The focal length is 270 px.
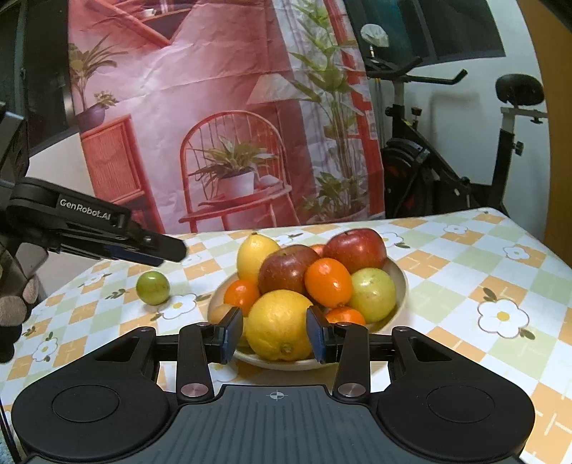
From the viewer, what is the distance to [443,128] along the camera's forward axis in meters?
1.091

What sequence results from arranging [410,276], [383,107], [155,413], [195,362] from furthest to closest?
[383,107], [410,276], [195,362], [155,413]

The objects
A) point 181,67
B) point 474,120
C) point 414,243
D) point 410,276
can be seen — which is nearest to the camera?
point 410,276

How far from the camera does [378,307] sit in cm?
19.5

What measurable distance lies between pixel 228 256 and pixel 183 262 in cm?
8.4

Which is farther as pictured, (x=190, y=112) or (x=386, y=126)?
(x=386, y=126)

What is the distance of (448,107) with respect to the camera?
100.1 cm

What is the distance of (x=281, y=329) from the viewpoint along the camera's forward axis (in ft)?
0.511

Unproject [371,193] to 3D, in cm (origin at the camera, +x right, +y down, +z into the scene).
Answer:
(47.1, -27.1, 120.9)

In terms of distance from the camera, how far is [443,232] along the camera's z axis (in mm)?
341

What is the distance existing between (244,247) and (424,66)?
1.488 meters

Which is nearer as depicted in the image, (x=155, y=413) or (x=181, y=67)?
(x=155, y=413)

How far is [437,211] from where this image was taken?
1097 mm

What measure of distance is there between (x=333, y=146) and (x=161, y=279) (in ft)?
3.210

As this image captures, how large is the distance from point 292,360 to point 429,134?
4.960ft

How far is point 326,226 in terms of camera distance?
47.1 centimetres

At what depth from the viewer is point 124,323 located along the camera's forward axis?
0.979ft

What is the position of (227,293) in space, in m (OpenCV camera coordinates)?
(-0.046, 0.044, 0.262)

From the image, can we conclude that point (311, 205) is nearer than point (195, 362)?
No

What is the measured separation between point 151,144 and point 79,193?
32.44 inches

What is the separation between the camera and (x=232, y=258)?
42.0 centimetres

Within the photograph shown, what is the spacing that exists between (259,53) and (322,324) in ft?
3.532

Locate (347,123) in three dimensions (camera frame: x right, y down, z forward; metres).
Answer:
(0.323, -0.560, 1.058)
